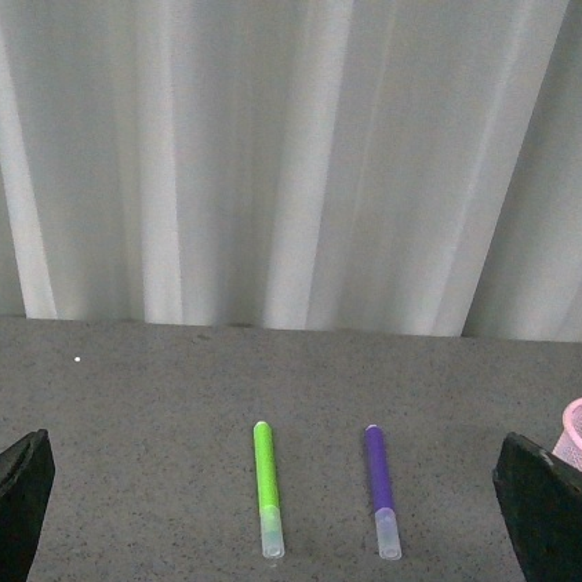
1. If the picture were rotated 90 degrees clockwise, would the purple pen at (381,488) appear below or above the green pen at (265,486)?
below
2. If I put my fingers on the right side of the green pen at (265,486), from the camera's view, are they between the green pen at (265,486) and the purple pen at (381,488)?
yes
